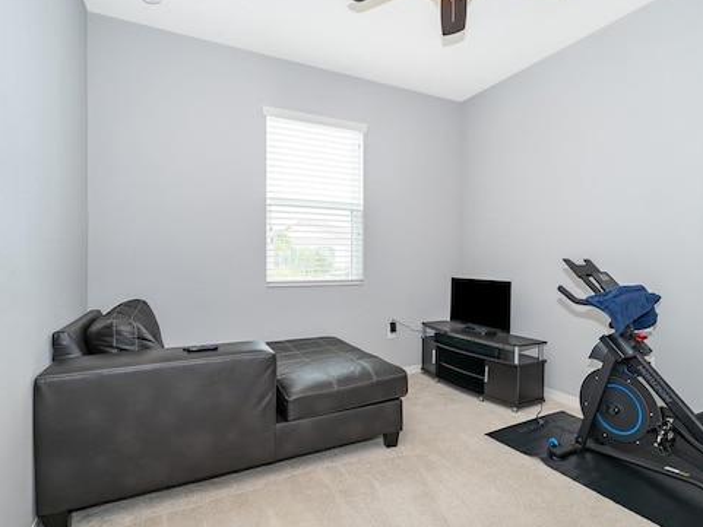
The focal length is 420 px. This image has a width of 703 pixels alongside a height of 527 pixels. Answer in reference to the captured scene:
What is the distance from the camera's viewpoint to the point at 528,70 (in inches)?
146

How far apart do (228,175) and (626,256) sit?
317 cm

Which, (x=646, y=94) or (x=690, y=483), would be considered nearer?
(x=690, y=483)

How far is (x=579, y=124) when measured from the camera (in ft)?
10.7

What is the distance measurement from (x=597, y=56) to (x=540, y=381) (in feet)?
8.56

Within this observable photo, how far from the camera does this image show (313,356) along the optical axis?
3.01 m

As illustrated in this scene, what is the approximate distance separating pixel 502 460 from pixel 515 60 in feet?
10.6

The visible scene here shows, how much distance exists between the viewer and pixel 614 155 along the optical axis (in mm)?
2980

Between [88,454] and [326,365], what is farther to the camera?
[326,365]

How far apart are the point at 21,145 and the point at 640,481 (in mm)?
3290

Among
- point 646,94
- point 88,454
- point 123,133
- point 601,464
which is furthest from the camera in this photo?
point 123,133

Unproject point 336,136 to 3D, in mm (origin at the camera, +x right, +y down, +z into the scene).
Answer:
(-119, -1191, 4036)

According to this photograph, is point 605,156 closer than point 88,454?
No

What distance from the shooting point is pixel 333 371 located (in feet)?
8.49

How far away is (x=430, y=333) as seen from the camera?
14.3 feet

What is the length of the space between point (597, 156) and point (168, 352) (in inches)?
127

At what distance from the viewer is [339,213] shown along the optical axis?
13.4ft

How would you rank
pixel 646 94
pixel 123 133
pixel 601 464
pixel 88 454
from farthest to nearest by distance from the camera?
pixel 123 133 → pixel 646 94 → pixel 601 464 → pixel 88 454

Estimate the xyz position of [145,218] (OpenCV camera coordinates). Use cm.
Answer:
(-154, -34, 338)

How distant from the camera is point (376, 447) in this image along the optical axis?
263cm

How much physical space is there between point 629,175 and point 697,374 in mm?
1421

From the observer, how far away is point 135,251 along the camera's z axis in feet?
11.0

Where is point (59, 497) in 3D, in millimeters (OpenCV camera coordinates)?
(-1228, 996, 1886)
